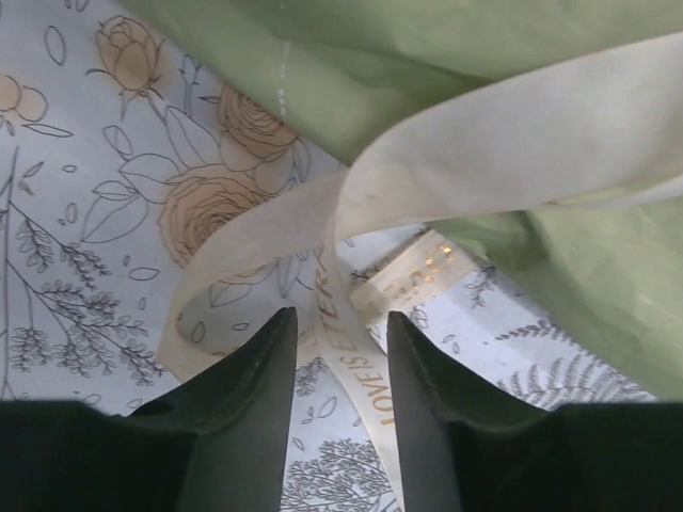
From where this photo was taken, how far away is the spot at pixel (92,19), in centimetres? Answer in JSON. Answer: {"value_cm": 12.8}
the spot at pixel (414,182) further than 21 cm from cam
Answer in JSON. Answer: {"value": false}
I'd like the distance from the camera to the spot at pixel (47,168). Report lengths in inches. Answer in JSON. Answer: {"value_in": 5.6}
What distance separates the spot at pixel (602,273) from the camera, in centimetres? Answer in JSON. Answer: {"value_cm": 11.4}
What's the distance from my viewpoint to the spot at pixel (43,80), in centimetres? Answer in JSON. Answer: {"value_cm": 13.3}
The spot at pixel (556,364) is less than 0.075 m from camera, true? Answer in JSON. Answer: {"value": false}
